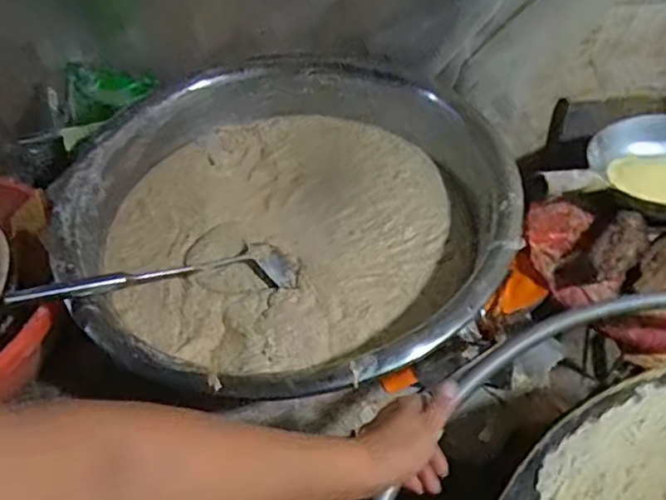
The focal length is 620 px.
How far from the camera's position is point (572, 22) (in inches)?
36.37

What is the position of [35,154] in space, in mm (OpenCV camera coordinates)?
(-507, -163, 1048)

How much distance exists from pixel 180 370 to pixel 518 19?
679mm

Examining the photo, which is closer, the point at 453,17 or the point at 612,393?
the point at 612,393

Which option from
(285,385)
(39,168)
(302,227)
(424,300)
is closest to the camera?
(285,385)

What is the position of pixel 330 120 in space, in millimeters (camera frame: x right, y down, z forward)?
(-4, -225, 1071)

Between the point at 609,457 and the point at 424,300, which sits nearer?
the point at 609,457

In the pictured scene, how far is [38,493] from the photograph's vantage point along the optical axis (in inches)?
12.22

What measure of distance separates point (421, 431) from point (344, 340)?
0.837 ft

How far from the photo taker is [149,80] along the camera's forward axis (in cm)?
105.7

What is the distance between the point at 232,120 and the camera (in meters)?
1.046

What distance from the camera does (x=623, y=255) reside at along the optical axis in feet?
2.581

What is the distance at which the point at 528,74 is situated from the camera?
0.940 m

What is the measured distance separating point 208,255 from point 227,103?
0.973 feet

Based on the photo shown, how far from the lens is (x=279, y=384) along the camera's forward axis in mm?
644

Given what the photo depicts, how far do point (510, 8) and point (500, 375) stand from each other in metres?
0.526

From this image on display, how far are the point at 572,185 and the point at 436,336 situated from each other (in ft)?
1.013

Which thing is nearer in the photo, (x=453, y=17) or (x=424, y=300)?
(x=424, y=300)

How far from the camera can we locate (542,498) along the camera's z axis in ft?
1.670

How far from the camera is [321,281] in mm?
816

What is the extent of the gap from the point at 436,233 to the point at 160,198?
417 mm

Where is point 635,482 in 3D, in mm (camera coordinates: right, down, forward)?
(254, 195, 516)

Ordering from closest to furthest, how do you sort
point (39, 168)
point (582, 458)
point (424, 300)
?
point (582, 458)
point (424, 300)
point (39, 168)
